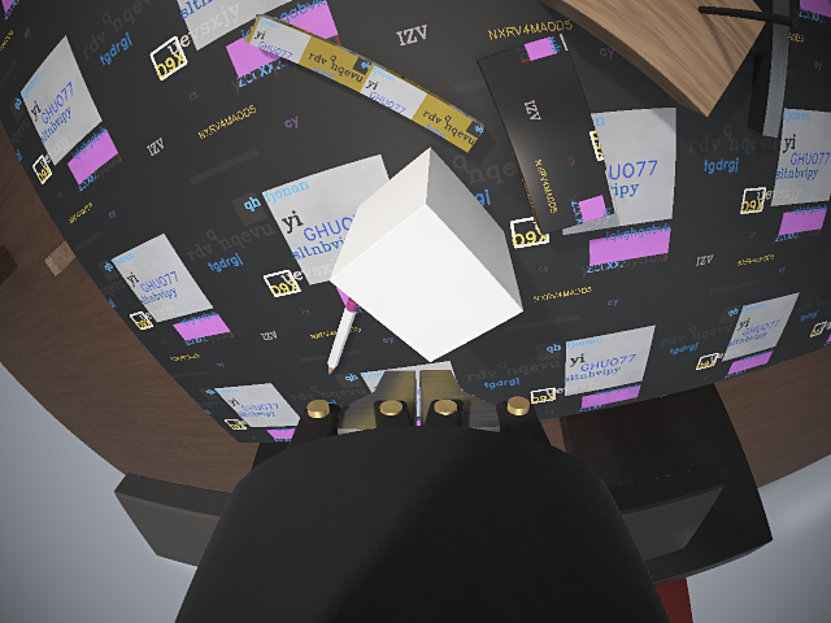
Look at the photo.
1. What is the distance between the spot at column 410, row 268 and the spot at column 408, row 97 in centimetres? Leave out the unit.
9.2
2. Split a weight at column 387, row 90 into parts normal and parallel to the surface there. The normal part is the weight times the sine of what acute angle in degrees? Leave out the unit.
90
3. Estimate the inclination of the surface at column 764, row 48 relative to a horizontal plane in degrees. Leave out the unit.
90
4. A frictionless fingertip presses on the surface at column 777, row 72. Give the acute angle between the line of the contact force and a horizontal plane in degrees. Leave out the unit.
88
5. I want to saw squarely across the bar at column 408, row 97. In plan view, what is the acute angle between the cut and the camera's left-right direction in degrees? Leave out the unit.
63
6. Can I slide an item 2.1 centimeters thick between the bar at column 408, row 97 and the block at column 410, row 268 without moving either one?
no
